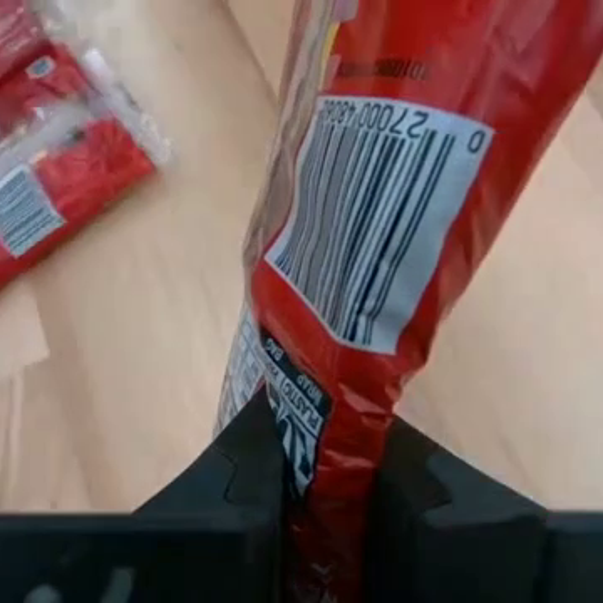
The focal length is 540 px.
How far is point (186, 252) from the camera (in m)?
0.238
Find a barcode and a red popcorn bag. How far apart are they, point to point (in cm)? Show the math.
Barcode: at (392, 151), depth ~ 6.3 cm
Red popcorn bag: at (434, 84), depth ~ 6.0 cm
Offset in the image plane ~ 0.8 cm
Depth offset = 6.3 - 6.0 = 0.3 cm
Distance = sqrt(offset in the image plane**2 + depth offset**2) = sqrt(0.8**2 + 0.3**2) = 0.9 cm
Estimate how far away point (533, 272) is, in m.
0.206
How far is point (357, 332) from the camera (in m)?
0.068
